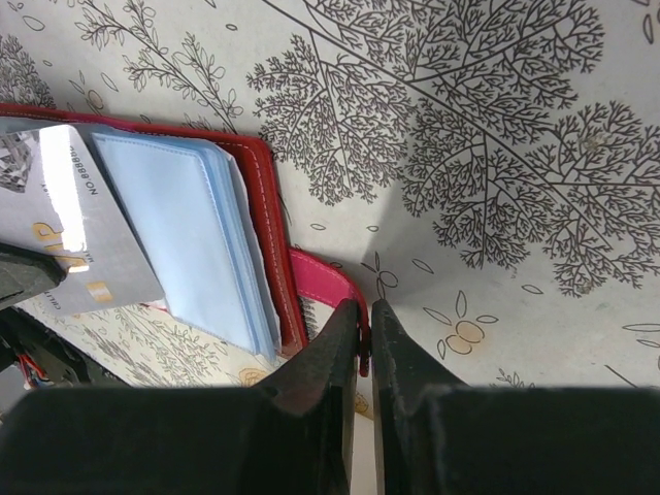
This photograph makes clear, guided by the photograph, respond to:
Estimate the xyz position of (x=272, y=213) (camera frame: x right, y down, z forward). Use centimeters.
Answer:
(-1.9, -1.1, 15.4)

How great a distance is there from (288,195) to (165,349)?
169 millimetres

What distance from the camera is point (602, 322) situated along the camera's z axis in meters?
0.12

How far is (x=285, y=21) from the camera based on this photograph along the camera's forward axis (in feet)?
0.39

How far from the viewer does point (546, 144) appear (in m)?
0.10

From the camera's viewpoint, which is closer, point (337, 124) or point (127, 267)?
point (337, 124)

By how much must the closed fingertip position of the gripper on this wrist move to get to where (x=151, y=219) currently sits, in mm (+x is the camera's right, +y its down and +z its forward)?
(-80, -31, 29)

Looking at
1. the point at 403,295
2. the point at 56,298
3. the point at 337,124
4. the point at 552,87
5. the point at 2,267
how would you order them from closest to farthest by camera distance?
the point at 552,87
the point at 337,124
the point at 403,295
the point at 2,267
the point at 56,298

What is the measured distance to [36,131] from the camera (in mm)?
163

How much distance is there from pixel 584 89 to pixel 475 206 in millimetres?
38

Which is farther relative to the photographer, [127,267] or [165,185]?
[127,267]

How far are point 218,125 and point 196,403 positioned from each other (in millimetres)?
131

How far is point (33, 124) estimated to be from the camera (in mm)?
203

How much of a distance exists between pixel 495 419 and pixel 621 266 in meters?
0.10

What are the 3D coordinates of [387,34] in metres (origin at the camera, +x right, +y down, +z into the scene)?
(0.014, -0.051, 0.106)

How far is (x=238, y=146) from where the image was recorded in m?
0.15

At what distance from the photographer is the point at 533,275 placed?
0.12 meters

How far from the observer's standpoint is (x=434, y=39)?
0.10 m

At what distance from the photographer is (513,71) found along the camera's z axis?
0.311 feet

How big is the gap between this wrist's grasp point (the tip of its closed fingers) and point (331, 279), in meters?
0.02

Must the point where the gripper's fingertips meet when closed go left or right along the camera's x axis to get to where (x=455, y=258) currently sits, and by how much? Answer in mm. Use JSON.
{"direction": "right", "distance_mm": 25}

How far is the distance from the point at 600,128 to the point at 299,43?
7.7 cm

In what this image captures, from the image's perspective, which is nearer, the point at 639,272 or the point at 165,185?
the point at 639,272

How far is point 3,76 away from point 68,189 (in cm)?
7.1

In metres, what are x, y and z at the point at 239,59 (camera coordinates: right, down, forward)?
(-0.026, -0.055, 0.132)

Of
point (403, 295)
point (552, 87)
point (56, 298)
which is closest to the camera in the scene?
point (552, 87)

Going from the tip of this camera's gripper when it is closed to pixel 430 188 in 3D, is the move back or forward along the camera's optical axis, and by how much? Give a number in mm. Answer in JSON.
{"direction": "back", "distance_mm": 27}
